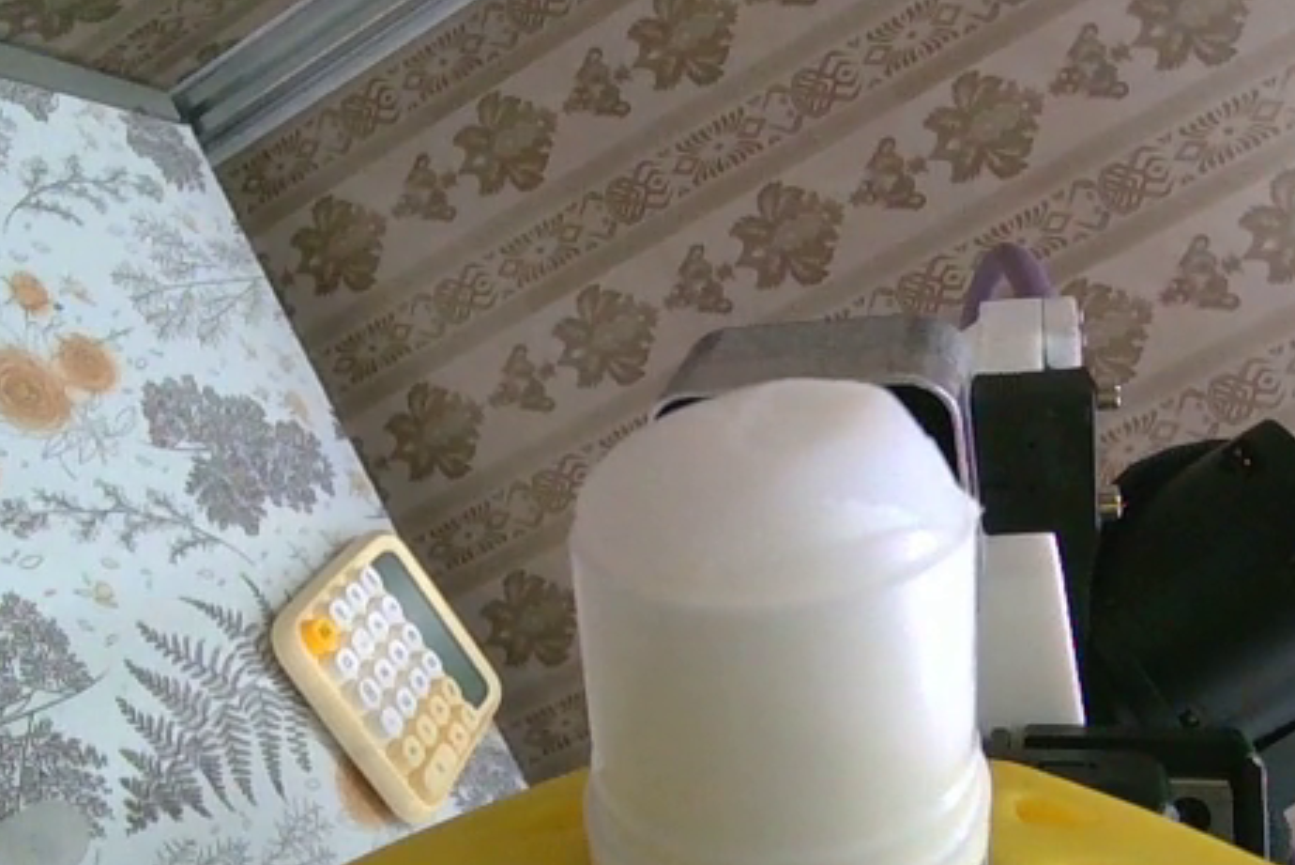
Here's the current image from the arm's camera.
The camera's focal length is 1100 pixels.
**Question:** To be at the white plastic glue-stick tube, must the pale yellow calculator go farther from the camera or closer to it?
**Answer:** closer

**Question:** In the photo, does the white plastic glue-stick tube lie right or left of the pale yellow calculator?
**Answer:** right

**Question:** Is the pale yellow calculator too wide for a 6 centimeters grip?
**Answer:** yes

